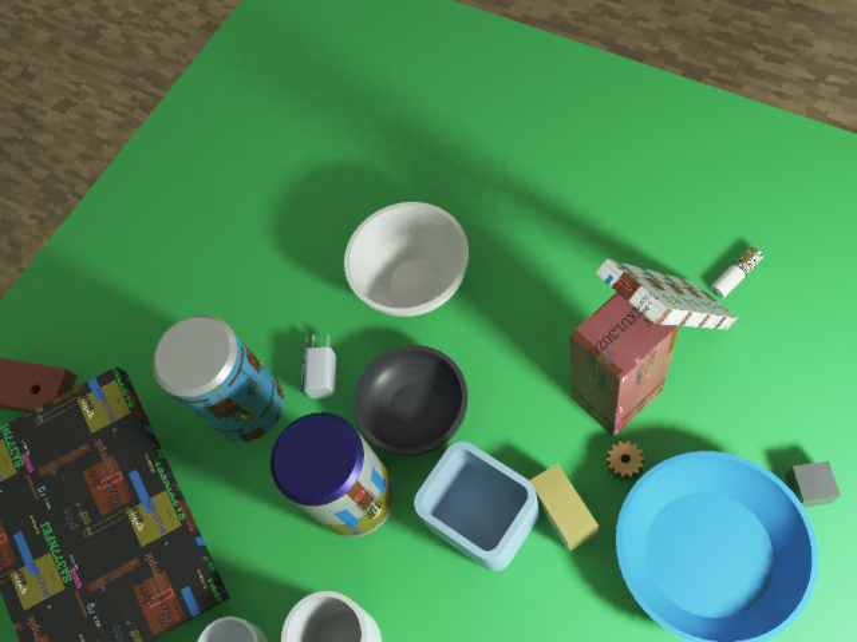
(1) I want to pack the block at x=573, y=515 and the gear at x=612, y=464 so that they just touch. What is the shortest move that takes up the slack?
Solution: 3.4 centimetres.
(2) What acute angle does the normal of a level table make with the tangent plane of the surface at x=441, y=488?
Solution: 1°.
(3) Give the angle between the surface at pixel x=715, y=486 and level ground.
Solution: 53°.
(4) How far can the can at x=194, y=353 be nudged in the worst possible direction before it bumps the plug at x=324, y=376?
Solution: 2.2 centimetres.
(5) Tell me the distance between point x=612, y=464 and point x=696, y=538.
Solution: 8.0 centimetres.
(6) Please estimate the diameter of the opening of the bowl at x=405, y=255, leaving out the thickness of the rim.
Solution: 9.8 centimetres.
